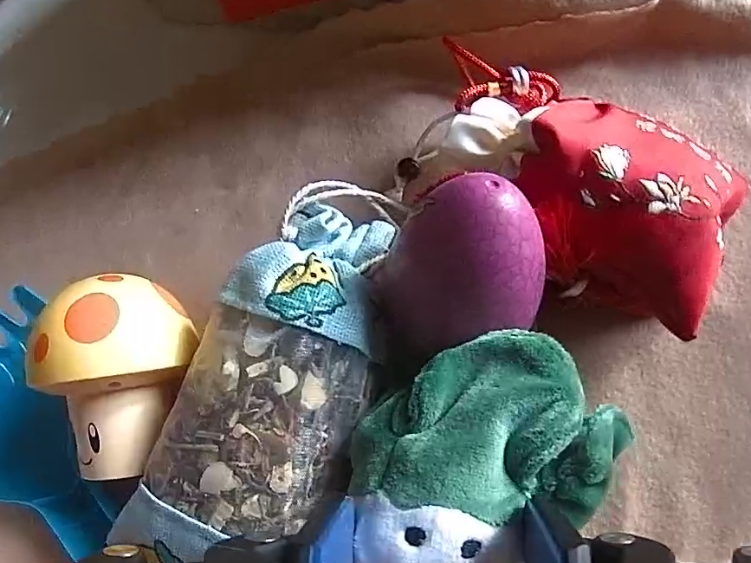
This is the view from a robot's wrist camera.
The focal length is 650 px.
Q: The purple egg — depth? Use cm.
A: 15.5 centimetres.
Q: For my lab report, what is the width of the purple egg? Use cm.
A: 4.5 centimetres.
Q: Say which is more distant from the camera: the yellow mushroom at (114, 342) or the small plush doll at (489, 428).
A: The yellow mushroom.
Q: If you stretched a string from the purple egg at (461, 271) straight to the small plush doll at (489, 428), how long would it be? Use cm.
A: 4.1 centimetres.
